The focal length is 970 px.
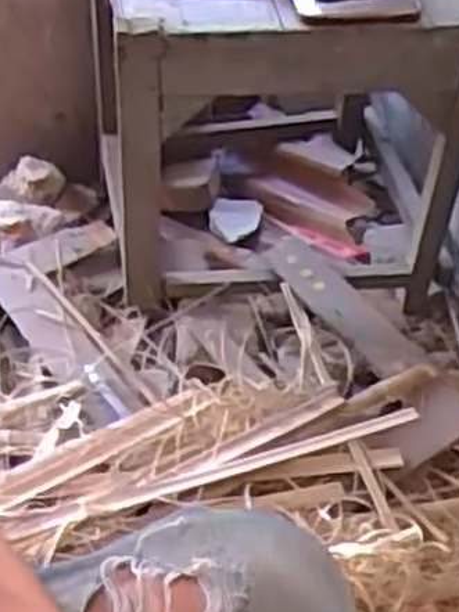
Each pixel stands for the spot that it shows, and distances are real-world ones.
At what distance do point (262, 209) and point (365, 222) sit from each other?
16.8 centimetres

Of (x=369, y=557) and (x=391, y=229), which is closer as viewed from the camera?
(x=369, y=557)

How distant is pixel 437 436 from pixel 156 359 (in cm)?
38.1

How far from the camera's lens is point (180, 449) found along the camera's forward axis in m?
1.115

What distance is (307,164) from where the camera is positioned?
159.6cm

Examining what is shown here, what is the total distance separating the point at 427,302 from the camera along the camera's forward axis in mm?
1435

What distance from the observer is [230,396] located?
1161mm

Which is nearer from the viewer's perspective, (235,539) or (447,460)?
(235,539)

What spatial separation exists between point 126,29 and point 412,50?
311 mm

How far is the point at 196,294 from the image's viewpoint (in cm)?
134.9

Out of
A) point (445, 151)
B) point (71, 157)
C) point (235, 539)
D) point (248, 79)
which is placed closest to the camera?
point (235, 539)

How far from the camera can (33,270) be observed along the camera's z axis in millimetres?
1378

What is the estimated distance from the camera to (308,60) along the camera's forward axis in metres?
1.096

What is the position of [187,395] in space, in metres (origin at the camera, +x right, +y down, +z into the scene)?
(-0.050, 0.108, 1.166)

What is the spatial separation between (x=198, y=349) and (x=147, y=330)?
85 mm

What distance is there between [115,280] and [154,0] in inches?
15.13

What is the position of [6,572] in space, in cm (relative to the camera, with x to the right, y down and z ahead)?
(-9.3, 11.1, 39.3)

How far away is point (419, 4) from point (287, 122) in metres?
0.507

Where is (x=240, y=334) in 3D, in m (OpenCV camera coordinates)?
(0.014, 0.038, 1.254)

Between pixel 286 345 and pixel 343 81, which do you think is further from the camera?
pixel 286 345

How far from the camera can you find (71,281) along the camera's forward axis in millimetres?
1380

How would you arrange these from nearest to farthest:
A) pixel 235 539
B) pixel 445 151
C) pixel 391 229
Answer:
pixel 235 539 < pixel 445 151 < pixel 391 229

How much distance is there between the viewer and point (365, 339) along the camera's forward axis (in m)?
1.285
